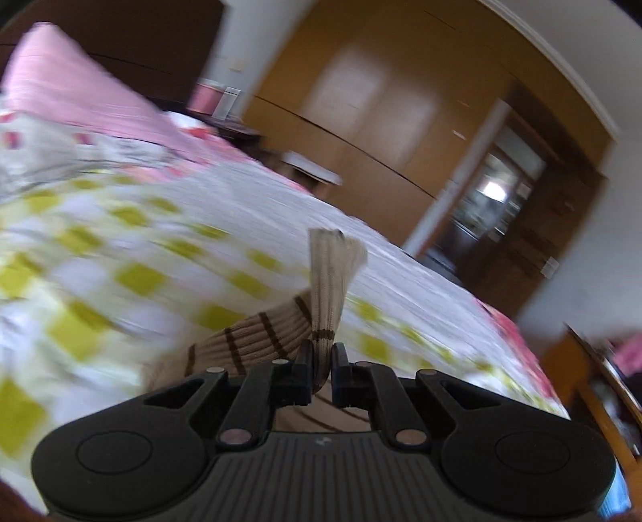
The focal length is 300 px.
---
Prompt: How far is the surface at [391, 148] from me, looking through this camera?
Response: 2.02 m.

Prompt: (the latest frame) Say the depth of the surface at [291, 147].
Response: 2.07 m.

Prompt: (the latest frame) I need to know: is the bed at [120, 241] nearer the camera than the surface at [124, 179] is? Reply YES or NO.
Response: YES.

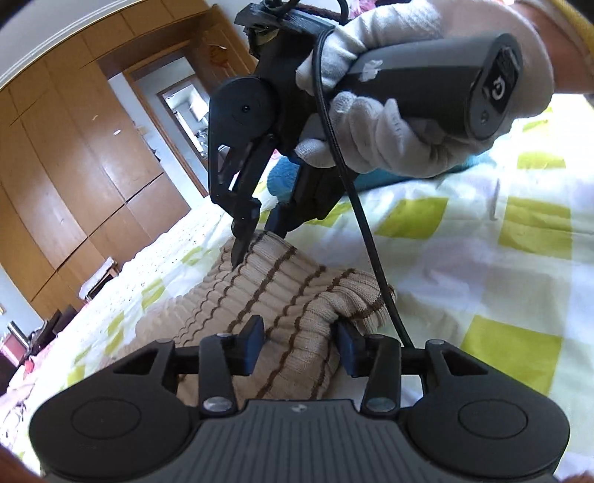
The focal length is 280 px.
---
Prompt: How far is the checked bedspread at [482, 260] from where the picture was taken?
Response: 0.16 m.

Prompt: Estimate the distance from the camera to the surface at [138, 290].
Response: 0.58 m.

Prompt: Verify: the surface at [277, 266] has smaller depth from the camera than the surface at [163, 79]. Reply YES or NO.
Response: YES.

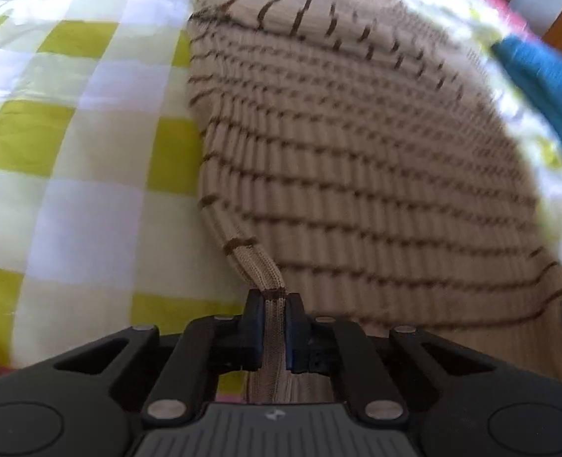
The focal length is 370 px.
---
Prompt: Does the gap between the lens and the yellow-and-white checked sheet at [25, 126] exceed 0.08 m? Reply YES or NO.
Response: YES.

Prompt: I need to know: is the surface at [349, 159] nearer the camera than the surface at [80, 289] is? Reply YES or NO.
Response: NO.

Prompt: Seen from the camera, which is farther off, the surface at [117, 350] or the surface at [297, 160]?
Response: The surface at [297, 160].

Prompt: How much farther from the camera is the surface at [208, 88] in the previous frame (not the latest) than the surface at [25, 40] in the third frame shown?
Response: 2.49 m.

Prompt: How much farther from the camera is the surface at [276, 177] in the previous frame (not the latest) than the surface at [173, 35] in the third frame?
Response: 0.09 m.

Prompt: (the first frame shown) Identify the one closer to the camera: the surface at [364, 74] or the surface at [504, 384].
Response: The surface at [504, 384].

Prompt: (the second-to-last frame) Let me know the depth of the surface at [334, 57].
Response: 0.11 m.

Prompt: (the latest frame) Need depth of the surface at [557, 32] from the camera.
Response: 1.21 m.

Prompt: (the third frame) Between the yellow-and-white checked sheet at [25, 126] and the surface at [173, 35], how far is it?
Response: 0.14 m.

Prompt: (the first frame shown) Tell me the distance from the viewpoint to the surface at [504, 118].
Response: 2.19 m.

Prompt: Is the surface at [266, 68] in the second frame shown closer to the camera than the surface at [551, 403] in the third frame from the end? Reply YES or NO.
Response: YES.

